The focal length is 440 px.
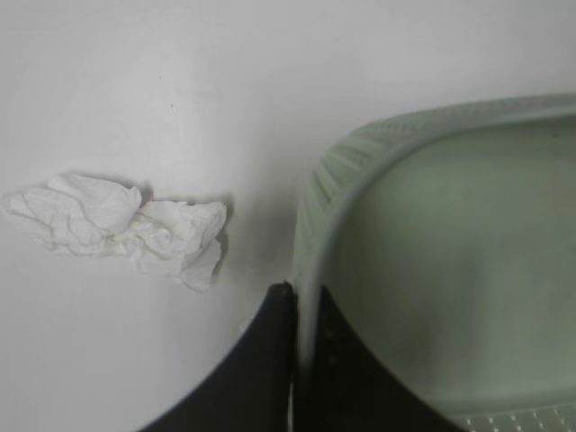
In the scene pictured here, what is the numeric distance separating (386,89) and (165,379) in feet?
0.606

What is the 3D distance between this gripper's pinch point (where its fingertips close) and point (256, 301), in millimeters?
110

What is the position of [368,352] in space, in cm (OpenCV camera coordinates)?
(1.5, 2.9, 8.5)

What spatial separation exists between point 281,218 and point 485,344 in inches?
4.24

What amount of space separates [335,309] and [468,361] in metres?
0.117

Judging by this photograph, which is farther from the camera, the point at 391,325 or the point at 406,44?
the point at 406,44

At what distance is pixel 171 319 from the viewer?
0.224m

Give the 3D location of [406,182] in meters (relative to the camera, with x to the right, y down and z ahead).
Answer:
(0.045, -0.008, 0.170)

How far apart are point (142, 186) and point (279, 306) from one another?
0.445 ft

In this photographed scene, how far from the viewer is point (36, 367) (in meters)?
0.219

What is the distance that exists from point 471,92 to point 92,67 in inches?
7.26

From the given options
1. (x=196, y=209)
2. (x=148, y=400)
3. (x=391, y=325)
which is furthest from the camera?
(x=148, y=400)

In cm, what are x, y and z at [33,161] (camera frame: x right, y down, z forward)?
(-11.9, -1.9, 20.7)

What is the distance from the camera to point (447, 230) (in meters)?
0.177

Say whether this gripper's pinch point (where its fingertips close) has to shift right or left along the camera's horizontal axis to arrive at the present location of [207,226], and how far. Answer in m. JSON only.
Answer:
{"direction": "left", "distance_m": 0.040}

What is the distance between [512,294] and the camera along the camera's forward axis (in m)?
0.189

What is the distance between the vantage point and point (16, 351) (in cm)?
21.7

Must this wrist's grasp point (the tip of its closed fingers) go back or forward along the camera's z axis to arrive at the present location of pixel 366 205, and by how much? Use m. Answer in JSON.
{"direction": "forward", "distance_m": 0.048}

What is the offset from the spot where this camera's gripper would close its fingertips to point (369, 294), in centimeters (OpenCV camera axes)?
(2.9, 0.4, 5.4)

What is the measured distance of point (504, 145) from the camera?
17.6 cm

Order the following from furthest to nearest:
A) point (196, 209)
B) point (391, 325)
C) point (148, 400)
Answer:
1. point (148, 400)
2. point (196, 209)
3. point (391, 325)

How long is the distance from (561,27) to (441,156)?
0.122m

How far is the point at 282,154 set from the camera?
220mm

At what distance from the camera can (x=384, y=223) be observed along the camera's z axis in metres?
0.171

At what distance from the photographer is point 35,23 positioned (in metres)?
0.199

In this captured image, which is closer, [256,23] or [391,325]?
[391,325]

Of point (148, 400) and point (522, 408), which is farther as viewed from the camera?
point (148, 400)
